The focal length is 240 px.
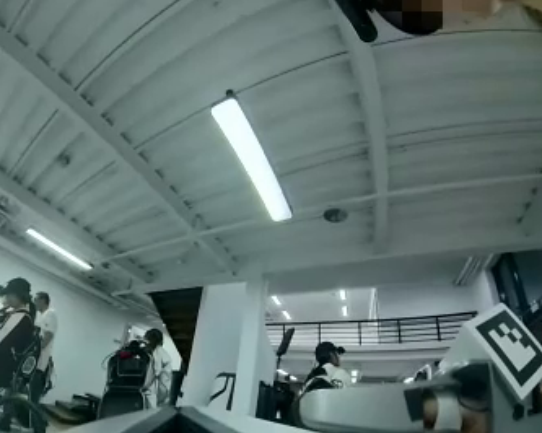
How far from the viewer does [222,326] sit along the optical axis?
3.193m

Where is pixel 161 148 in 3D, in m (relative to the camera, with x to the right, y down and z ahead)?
(-0.915, -0.641, 2.078)

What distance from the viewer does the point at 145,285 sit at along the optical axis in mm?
3662

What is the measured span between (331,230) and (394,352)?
17.775 ft

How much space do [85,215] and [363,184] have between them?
323.4 cm

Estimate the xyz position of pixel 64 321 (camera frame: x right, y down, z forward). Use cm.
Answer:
(-369.0, 180.0, 310.1)

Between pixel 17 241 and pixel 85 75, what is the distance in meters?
3.210

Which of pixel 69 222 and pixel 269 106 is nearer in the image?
pixel 269 106

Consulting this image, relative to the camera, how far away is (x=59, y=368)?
2676 mm

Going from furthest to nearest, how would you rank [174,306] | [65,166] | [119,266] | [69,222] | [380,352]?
[380,352], [174,306], [119,266], [69,222], [65,166]

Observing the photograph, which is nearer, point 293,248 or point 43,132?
point 43,132

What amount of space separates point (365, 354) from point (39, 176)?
8004 millimetres

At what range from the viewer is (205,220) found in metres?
2.842

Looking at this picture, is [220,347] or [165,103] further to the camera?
[220,347]

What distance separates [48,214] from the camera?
2.347 meters

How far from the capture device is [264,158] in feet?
6.023

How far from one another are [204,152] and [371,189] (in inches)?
62.09

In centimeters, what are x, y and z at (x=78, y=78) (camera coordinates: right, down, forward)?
(-132.1, -117.8, 148.0)

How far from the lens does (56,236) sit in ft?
9.449

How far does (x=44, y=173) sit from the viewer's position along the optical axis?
2048 millimetres

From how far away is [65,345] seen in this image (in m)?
2.956

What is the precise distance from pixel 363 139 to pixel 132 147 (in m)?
1.924

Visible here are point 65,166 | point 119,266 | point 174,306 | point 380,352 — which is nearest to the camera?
point 65,166
